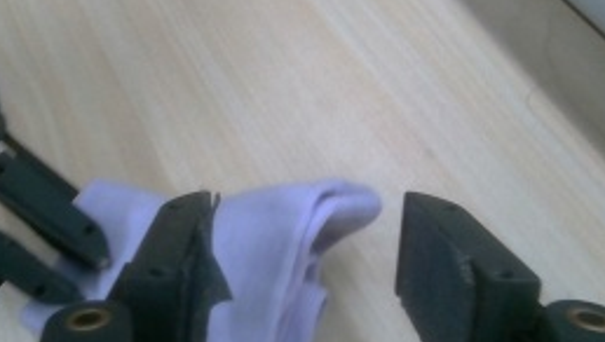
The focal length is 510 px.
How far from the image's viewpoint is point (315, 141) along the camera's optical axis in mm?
177

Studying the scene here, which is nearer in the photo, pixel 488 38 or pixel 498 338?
pixel 498 338

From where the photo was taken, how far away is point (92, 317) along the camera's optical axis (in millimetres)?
63

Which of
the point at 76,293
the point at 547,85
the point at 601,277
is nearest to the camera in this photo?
the point at 76,293

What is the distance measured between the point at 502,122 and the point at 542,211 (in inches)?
1.29

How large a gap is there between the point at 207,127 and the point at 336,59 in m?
0.054

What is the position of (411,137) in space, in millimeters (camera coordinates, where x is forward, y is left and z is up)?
(176, -36, 11)

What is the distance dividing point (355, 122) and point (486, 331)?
11.6cm

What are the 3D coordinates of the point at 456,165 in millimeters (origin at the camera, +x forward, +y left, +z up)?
(170, -49, 2)

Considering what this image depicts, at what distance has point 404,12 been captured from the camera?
0.199m

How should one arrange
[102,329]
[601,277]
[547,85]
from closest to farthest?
[102,329] → [601,277] → [547,85]

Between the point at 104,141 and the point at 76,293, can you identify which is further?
the point at 104,141

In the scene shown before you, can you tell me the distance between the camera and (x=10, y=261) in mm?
118

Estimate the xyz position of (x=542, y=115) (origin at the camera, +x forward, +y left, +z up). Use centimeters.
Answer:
(17.6, -7.9, 1.8)

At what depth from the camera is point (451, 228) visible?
0.277ft

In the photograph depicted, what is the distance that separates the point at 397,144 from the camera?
17.5 cm

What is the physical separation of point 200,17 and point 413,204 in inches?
5.68

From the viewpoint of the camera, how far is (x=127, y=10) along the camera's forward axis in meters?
0.210

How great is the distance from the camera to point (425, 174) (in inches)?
6.68

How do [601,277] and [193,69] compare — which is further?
[193,69]

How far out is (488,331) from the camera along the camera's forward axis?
0.233 feet

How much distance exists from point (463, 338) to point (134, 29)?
180 mm
